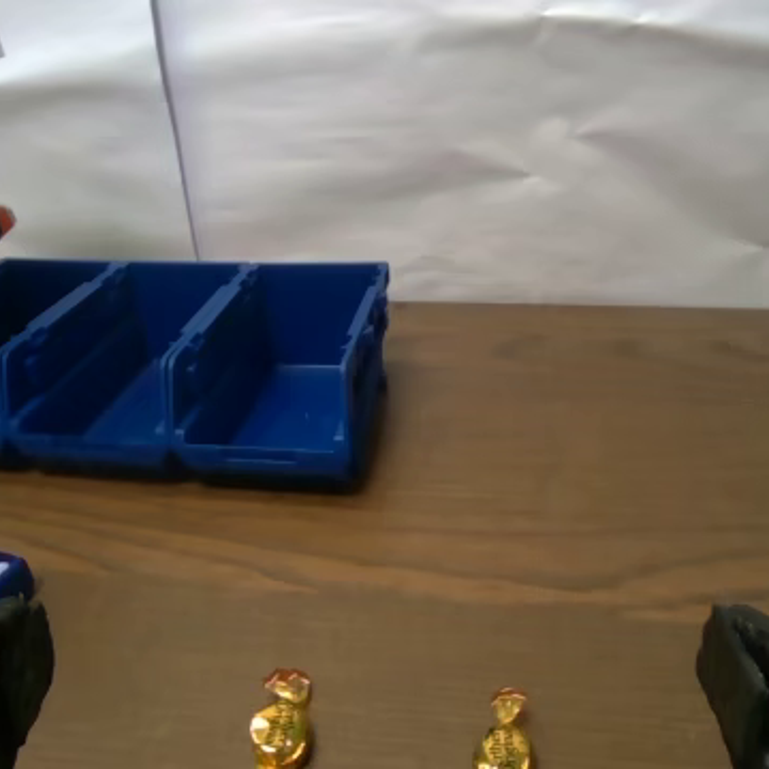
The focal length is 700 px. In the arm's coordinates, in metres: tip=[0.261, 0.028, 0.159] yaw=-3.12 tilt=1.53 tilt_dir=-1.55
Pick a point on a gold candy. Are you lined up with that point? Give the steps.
Gold candy: at (280, 727)
Spot straight below the gripper: below the image
Gap right in the image ≈ -0.047 m
Gap up in the image ≈ 0.089 m
Image right, in the arm's axes = (cos(yaw), sin(yaw)) = (cos(-3.12), sin(-3.12)) = (-1.000, -0.022)
Image up, in the arm's axes = (-sin(yaw), cos(yaw)) = (0.022, -1.000)
Move = gap right × image right + gap up × image up = -0.047 × (-1.000, -0.022) + 0.089 × (0.022, -1.000) = (0.049, -0.088) m
Goal = tip + move = (0.261, 0.028) + (0.049, -0.088) = (0.310, -0.060) m
Length of the move = √(0.049² + (-0.088)²) = 0.101 m
Lined up (within 0.02 m)? 0.101 ≥ 0.02, so no
